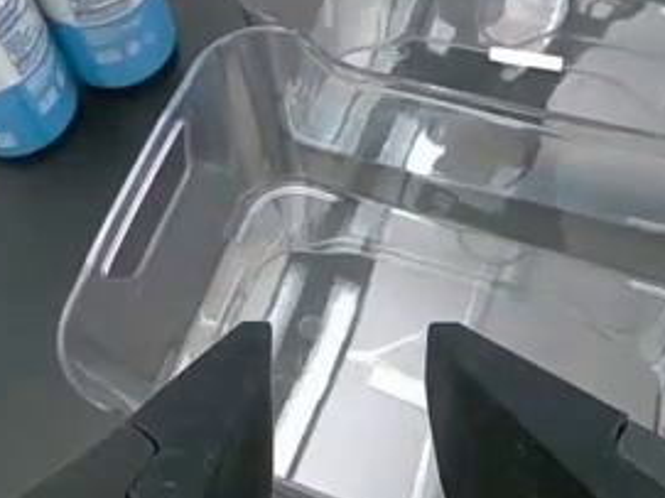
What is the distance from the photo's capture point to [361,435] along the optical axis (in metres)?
0.359

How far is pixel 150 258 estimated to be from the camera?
0.323 metres

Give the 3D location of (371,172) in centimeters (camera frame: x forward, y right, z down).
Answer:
(40.2, 1.9, -3.9)

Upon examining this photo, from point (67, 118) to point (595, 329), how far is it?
0.291m

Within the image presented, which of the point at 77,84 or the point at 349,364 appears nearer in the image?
the point at 349,364

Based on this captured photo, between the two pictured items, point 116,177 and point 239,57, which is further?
point 116,177

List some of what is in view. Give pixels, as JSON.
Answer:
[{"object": "clear bins", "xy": [482, 325]}]

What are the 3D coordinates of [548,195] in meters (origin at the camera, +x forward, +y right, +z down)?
(0.372, 0.099, -0.025)

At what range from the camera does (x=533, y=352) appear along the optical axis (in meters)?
0.373

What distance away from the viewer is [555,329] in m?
0.378

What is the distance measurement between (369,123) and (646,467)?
308mm

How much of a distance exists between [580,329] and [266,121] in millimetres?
175

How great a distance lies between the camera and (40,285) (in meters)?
0.396

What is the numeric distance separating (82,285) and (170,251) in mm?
65

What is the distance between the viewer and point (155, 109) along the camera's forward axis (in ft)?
1.445

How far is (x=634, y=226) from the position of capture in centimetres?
37.0

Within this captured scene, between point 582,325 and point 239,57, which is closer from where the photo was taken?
point 239,57

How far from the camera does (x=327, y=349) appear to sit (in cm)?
37.7
